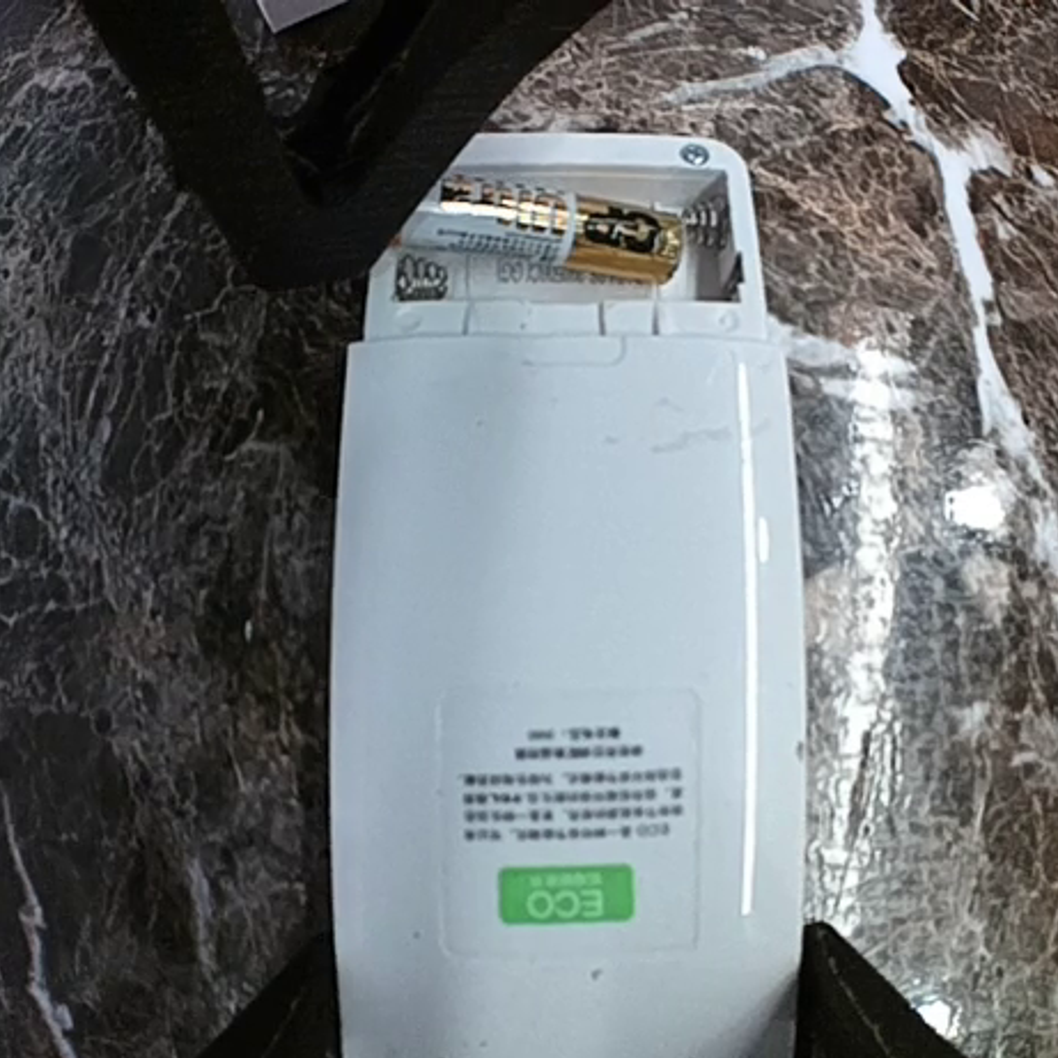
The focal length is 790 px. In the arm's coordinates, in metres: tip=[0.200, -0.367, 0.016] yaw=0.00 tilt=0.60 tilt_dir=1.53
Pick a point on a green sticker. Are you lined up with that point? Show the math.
Green sticker: at (538, 896)
Spot straight below the gripper: (575, 970)
Offset right in the image: about -0.004 m
Offset up in the image: about 0.014 m
Image right, in the arm's axes = (cos(yaw), sin(yaw)) = (cos(0.00), sin(0.00)) = (1.000, 0.000)
Image up, in the arm's axes = (-sin(yaw), cos(yaw)) = (0.000, 1.000)
Move = offset right * image right + offset up * image up = -0.004 * (1.000, 0.000) + 0.014 * (0.000, 1.000) = (-0.004, 0.014) m
Goal = tip + move = (0.200, -0.367) + (-0.004, 0.014) = (0.196, -0.353) m
Distance to move = sqrt((-0.004)^2 + 0.014^2) = 0.015 m
Lined up (within 0.02 m)? 0.015 < 0.02, so yes
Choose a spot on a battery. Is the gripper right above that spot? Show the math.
Battery: at (593, 235)
Spot straight below the gripper: (575, 970)
Offset right in the image: about 0.005 m
Offset up in the image: about 0.096 m
Image right, in the arm's axes = (cos(yaw), sin(yaw)) = (cos(0.00), sin(0.00)) = (1.000, 0.000)
Image up, in the arm's axes = (-sin(yaw), cos(yaw)) = (0.000, 1.000)
Move = offset right * image right + offset up * image up = 0.005 * (1.000, 0.000) + 0.096 * (0.000, 1.000) = (0.005, 0.096) m
Goal = tip + move = (0.200, -0.367) + (0.005, 0.096) = (0.205, -0.271) m
Distance to move = sqrt(0.005^2 + 0.096^2) = 0.096 m
Lined up (within 0.02 m)? 0.096 >= 0.02, so no
